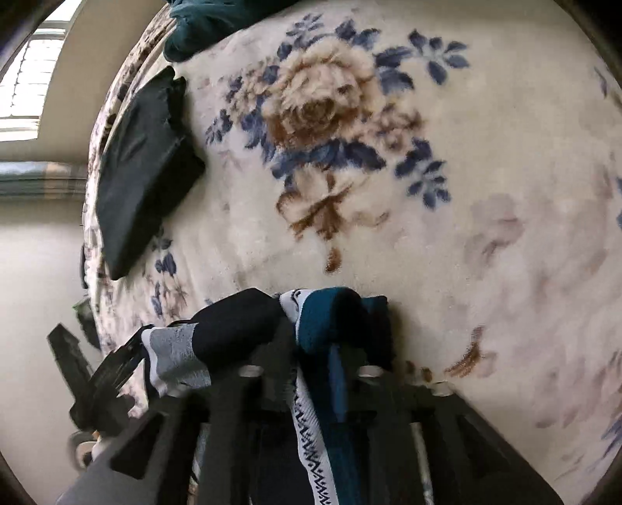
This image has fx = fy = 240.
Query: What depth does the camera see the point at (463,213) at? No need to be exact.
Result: Roughly 11 centimetres from the viewpoint.
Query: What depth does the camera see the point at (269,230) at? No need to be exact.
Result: Roughly 17 centimetres from the viewpoint.
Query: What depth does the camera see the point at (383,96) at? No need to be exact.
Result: Roughly 12 centimetres from the viewpoint.
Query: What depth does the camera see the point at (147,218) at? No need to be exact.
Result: Roughly 22 centimetres from the viewpoint.
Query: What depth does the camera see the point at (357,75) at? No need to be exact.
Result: Roughly 13 centimetres from the viewpoint.
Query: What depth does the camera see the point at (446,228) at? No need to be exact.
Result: Roughly 12 centimetres from the viewpoint.
